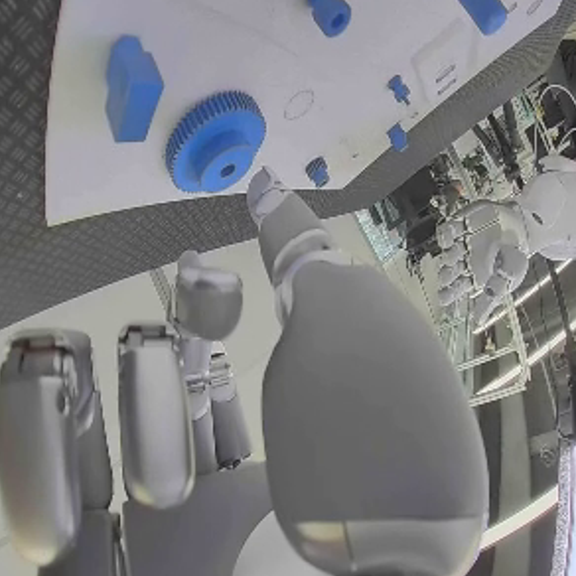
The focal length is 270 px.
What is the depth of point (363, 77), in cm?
16.1
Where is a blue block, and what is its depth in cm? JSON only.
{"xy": [135, 83], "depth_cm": 6.5}
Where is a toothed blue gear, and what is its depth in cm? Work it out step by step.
Location: (219, 137)
Opposite edges: (176, 183), (255, 104)
Size in pixels = √((255 − 176)² + (183 − 104)²) = 112 px
Real size ≈ 5.7 cm
Depth = focal length × real size ÷ size in pixels = 270 × 5.7 ÷ 112 = 13.7 cm
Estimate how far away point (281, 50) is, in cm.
11.0
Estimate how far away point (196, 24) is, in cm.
7.8
